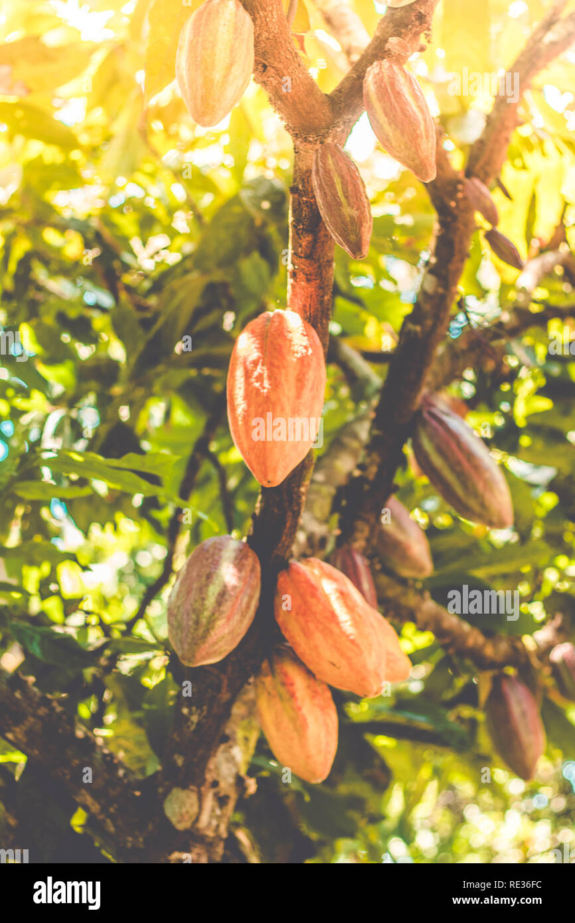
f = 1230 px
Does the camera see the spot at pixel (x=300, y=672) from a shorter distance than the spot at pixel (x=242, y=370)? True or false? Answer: False.
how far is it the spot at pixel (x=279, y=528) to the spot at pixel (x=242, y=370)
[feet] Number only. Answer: 0.8
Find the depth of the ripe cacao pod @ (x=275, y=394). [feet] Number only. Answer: 4.0
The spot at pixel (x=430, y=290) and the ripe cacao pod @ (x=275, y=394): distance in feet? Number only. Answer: 1.5
